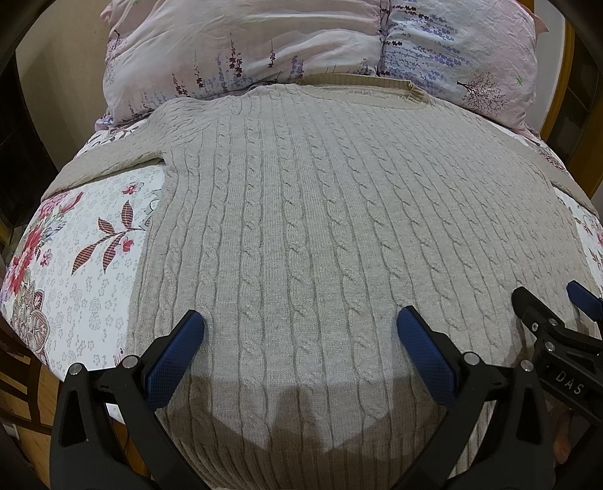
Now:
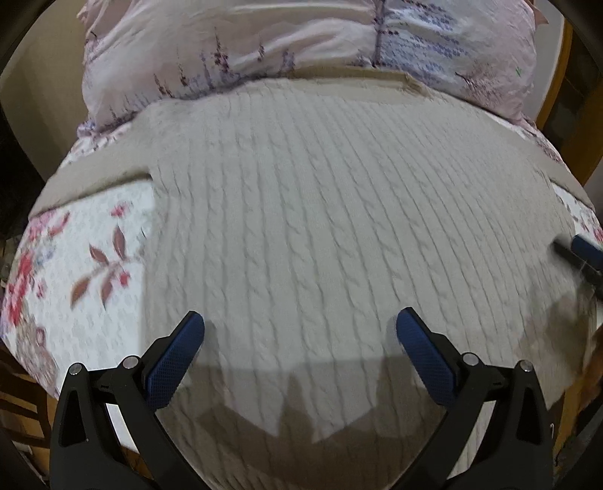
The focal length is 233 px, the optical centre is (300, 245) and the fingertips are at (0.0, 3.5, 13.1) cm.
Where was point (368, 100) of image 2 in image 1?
[371, 105]
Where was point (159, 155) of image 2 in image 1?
[173, 143]
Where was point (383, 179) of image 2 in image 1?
[385, 180]
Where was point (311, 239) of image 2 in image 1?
[308, 233]
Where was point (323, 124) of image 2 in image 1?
[327, 123]
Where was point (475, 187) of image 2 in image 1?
[477, 190]
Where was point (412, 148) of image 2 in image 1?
[414, 151]
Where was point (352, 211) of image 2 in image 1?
[352, 208]
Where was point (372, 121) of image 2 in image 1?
[375, 125]
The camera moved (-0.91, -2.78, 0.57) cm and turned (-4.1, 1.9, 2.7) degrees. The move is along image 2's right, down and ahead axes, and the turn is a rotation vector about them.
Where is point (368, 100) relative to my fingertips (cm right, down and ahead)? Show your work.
Match in image 1: (371, 105)
Lens distortion: too large to triangulate
Estimated depth ≈ 25.1 cm
Right of the camera ≈ 8.8 cm
Down from the camera ≈ -18.8 cm
From the fingertips = (right, down, depth) − fingertips = (8.8, -18.8, 25.1) − (0.0, 3.5, 13.1) = (8.8, -22.3, 12.0) cm
Would the fingertips close on that exact spot? no
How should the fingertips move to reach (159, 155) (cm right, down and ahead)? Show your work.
Match in image 1: (173, 143)
Lens distortion: too large to triangulate
Estimated depth ≈ 18.6 cm
Right of the camera ≈ -13.8 cm
Down from the camera ≈ -8.8 cm
From the fingertips = (right, down, depth) − fingertips = (-13.8, -8.8, 18.6) − (0.0, 3.5, 13.1) = (-13.8, -12.3, 5.5) cm
Would the fingertips close on that exact spot? no
